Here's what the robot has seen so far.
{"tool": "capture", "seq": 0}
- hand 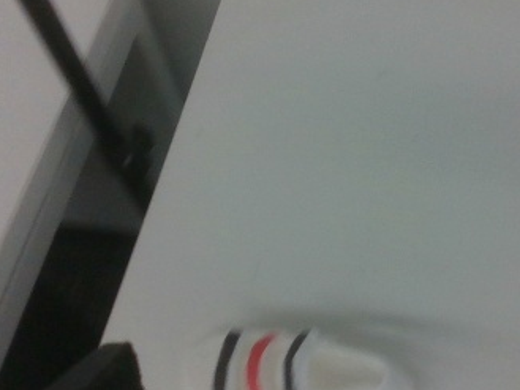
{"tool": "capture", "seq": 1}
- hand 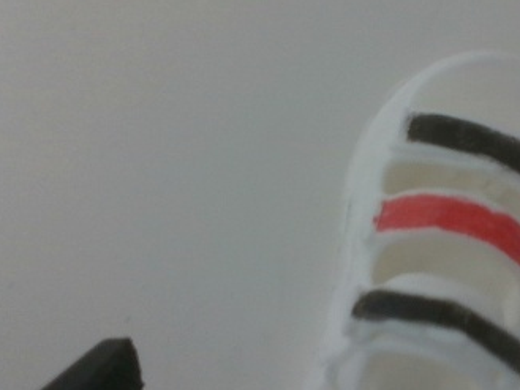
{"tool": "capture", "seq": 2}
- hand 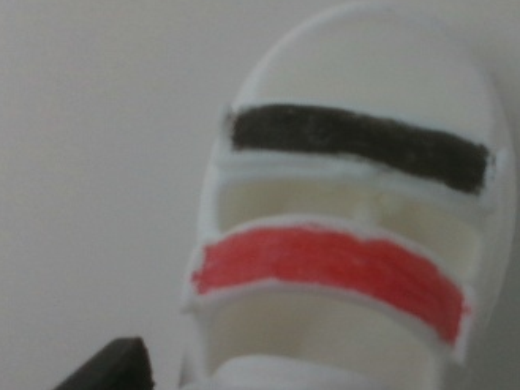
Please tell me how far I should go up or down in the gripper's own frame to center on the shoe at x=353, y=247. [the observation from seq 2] 3.1 cm up
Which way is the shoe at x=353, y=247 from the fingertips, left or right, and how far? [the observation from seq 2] 0.3 cm left
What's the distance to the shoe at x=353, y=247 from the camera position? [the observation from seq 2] 9.8 cm
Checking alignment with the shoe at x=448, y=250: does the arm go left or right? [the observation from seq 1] Right
